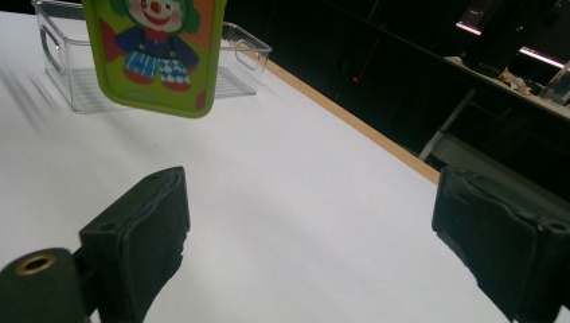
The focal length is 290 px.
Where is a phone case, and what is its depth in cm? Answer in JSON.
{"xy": [155, 37], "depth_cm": 9.6}
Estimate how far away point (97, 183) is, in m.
0.232
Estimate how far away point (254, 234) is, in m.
0.246
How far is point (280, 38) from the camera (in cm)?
153.0
